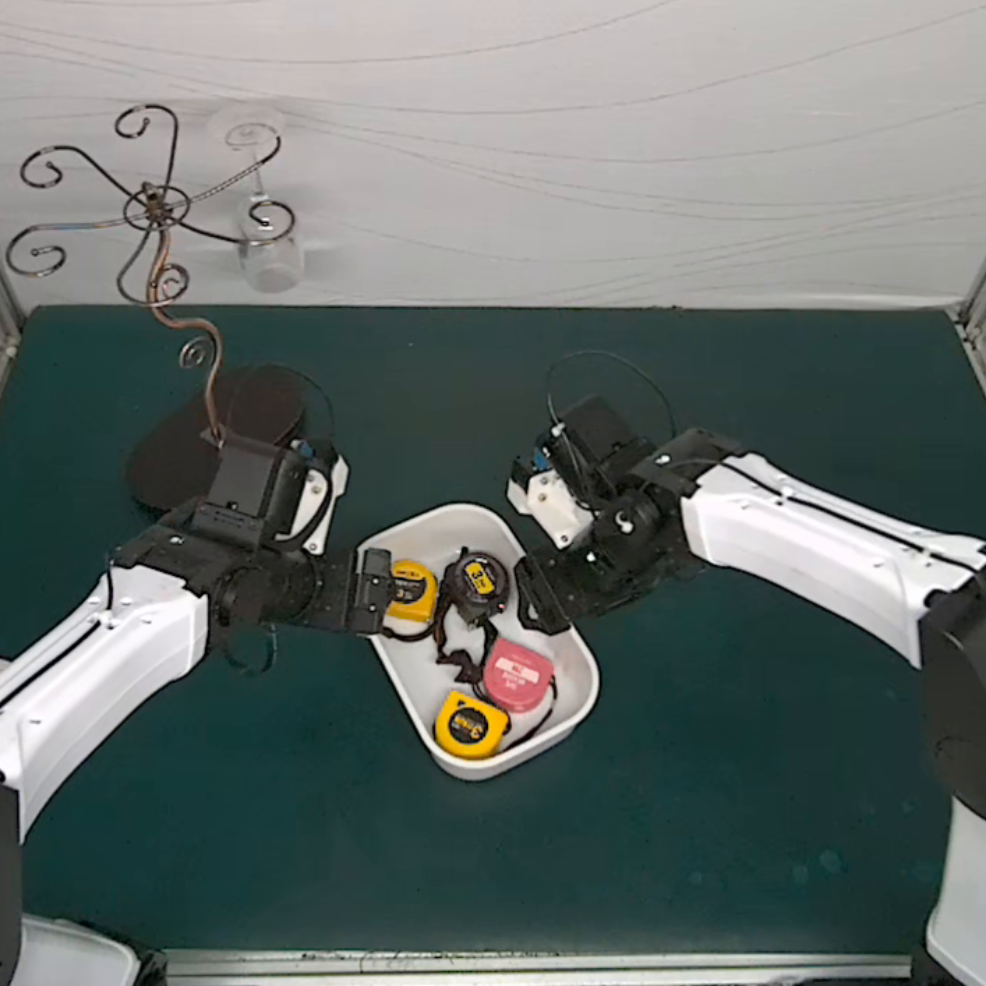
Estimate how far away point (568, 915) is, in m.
0.812
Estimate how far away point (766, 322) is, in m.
1.271
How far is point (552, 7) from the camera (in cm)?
97.1
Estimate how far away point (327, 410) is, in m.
1.125
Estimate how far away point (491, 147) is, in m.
1.102
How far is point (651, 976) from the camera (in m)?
0.785
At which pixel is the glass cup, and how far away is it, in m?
(271, 258), 1.027 m
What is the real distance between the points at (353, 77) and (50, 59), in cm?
29.4
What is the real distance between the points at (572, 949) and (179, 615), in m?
0.447
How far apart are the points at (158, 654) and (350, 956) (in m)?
0.393
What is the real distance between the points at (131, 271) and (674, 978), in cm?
69.6
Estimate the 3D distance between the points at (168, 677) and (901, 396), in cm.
92.1
